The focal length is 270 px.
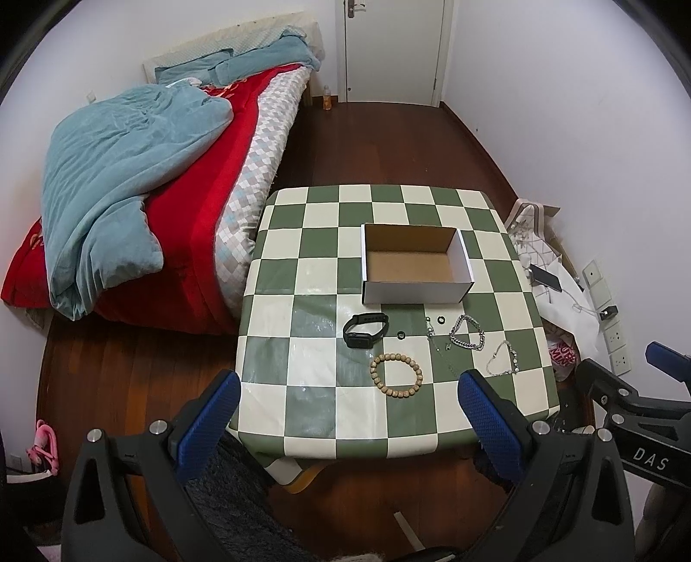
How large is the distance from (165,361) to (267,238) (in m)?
0.735

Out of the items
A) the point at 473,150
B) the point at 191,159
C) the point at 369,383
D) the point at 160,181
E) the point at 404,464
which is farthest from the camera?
the point at 473,150

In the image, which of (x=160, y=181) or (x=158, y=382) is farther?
(x=158, y=382)

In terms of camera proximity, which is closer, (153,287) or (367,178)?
(153,287)

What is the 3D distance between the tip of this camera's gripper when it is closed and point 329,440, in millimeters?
279

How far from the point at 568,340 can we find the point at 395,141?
1.546 meters

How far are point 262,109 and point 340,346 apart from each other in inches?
39.58

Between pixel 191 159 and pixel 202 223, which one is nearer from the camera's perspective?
pixel 202 223

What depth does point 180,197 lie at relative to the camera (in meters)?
0.538

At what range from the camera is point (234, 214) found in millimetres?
553

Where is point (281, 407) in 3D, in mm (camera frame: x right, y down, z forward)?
(-101, 173, 368)

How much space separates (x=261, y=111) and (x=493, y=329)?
1095mm

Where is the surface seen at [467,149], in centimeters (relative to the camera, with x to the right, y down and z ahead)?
(85.4, -102.4, 155.3)

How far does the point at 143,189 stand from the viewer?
49.1 centimetres

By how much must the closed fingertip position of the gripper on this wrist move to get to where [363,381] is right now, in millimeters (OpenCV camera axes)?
(25, 100, 258)

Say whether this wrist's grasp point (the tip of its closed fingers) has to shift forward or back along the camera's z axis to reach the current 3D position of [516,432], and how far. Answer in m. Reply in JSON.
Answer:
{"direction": "back", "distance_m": 0.067}

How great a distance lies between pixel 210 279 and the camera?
523mm

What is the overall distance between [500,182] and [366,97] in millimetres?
1462

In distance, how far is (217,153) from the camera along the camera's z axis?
2.144ft

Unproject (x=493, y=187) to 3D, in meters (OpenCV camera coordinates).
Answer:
(0.888, -0.644, 1.344)

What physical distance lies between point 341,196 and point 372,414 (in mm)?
469

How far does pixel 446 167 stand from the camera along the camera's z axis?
1.413m

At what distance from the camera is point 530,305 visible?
0.447 meters

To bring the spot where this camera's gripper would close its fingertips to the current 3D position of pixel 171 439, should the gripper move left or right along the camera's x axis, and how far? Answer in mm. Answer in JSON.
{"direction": "left", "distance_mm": 54}

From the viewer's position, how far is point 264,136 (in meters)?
0.756

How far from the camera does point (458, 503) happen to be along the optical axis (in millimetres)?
596

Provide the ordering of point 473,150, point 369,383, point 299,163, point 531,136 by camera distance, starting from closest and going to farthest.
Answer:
1. point 369,383
2. point 531,136
3. point 299,163
4. point 473,150
